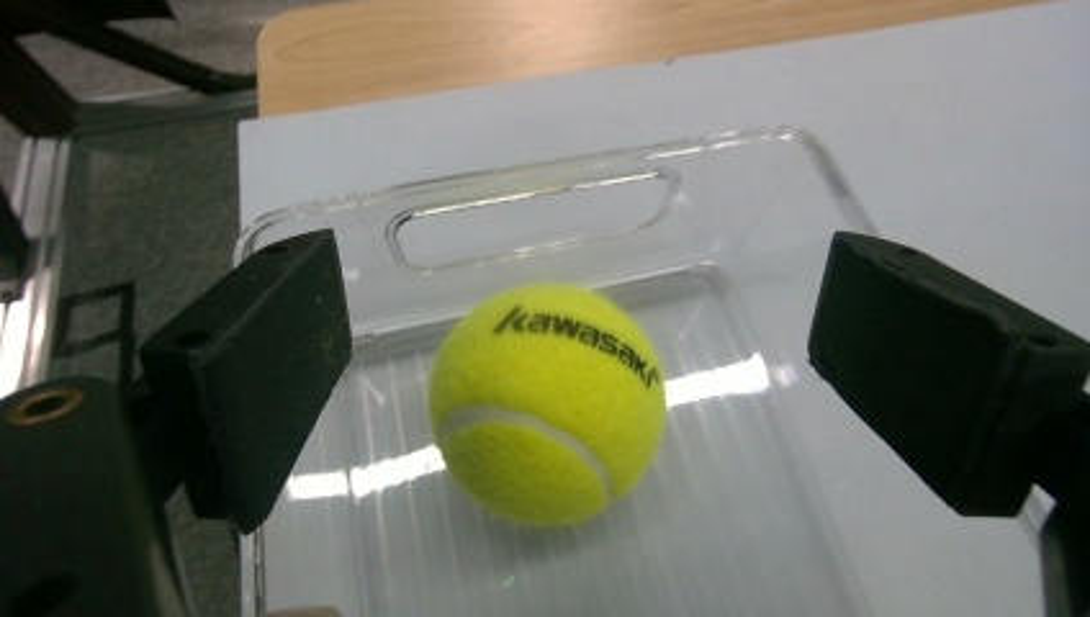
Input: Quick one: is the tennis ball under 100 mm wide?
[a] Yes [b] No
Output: [a] Yes
